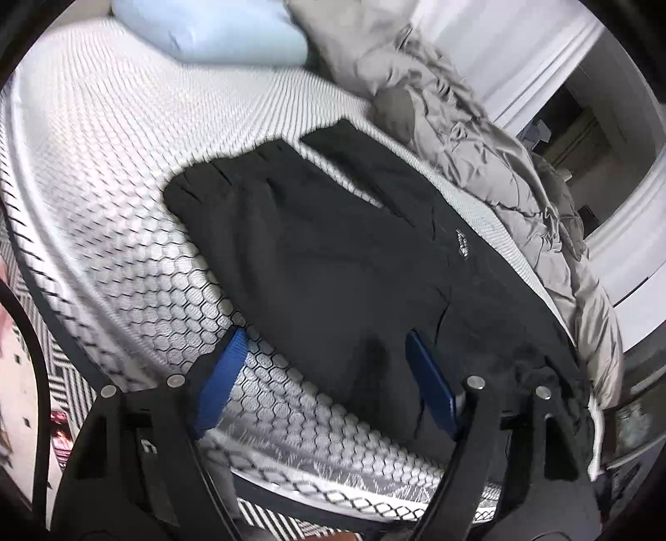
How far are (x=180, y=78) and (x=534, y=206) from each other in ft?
3.149

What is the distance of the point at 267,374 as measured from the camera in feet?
0.447

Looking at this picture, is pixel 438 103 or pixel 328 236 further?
pixel 438 103

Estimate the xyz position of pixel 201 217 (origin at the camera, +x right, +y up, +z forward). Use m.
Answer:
(-0.076, 0.031, 0.146)

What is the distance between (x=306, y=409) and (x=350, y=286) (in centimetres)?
8.5

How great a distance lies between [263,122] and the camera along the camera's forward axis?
263 mm

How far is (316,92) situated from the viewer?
459mm

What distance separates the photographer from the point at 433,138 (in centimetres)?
50.5

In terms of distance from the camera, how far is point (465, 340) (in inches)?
8.61

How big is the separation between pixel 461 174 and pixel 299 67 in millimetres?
480

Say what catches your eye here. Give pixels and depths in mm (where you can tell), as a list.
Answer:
- rumpled grey comforter (478, 166): 565 mm
- bare mattress (104, 175)
- pale blue pillow (207, 29)

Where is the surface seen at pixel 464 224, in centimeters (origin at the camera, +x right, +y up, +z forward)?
(25.4, 7.8, 40.9)

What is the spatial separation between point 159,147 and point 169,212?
74 millimetres

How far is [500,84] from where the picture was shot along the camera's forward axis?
1.040 m

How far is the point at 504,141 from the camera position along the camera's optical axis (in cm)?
62.0

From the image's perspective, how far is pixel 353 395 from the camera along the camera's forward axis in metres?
0.144

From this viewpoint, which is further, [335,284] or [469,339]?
[469,339]

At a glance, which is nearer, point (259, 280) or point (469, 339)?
point (259, 280)
